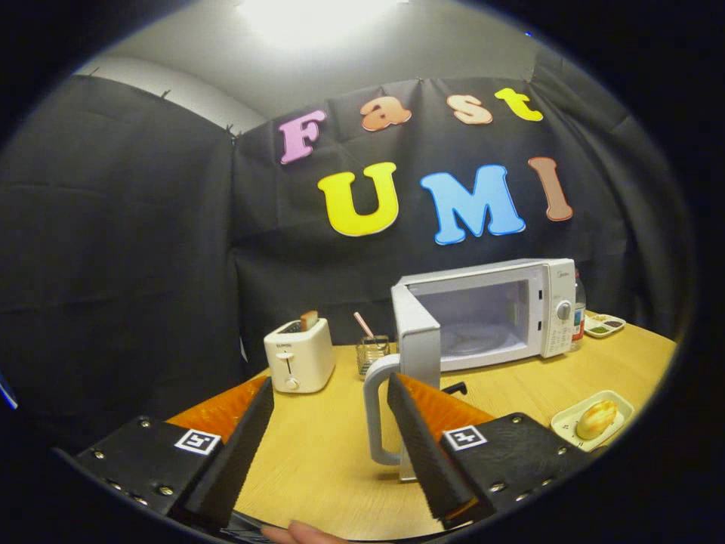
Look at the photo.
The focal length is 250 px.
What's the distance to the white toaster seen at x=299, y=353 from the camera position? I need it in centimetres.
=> Approximately 47.6 centimetres.
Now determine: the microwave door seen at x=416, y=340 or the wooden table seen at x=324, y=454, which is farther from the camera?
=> The wooden table sits farther back.
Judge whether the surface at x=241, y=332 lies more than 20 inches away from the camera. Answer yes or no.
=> yes
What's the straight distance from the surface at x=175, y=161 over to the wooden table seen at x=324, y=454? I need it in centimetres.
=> approx 114.3 centimetres
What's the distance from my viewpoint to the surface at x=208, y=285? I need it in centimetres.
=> That's 80.4 centimetres.
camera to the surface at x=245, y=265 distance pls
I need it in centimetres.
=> That's 95.5 centimetres.
